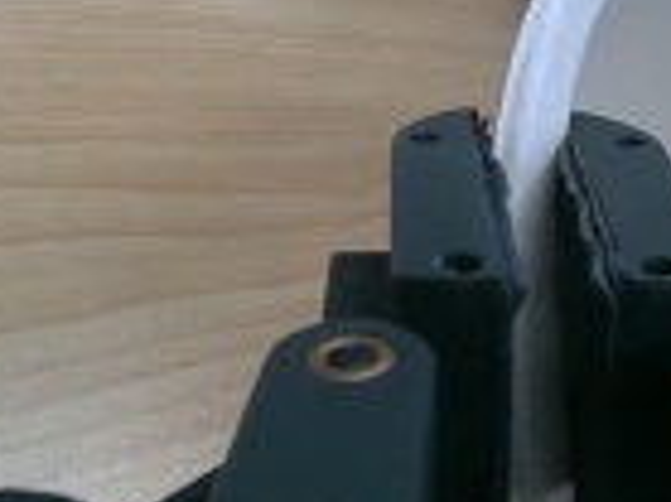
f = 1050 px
camera-to-spot at pixel (142, 451) distance:
192 mm
farther from camera (the spot at pixel (330, 383) vs the spot at pixel (55, 12)):
the spot at pixel (55, 12)
the spot at pixel (89, 142) depth from viewpoint:
229 mm
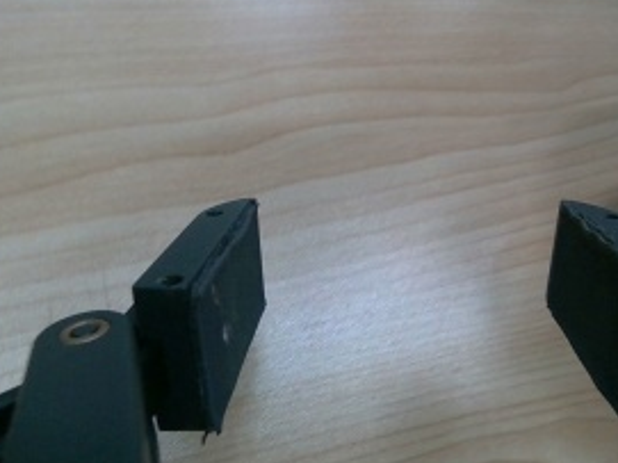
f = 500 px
camera-to-spot at pixel (313, 188) distance:
152 mm
farther from camera (the spot at pixel (564, 128) vs the spot at pixel (502, 220)):
the spot at pixel (564, 128)
the spot at pixel (208, 188) depth from viewpoint:
148 mm
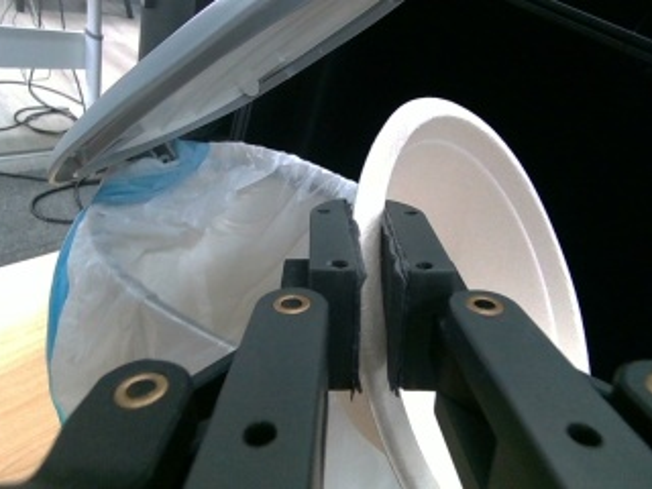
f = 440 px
camera-to-spot at pixel (66, 19) distance:
2204 mm
farther from camera (the spot at pixel (494, 33) vs the spot at pixel (96, 123)):
the spot at pixel (494, 33)
the spot at pixel (109, 60) depth from viewpoint:
2559 mm
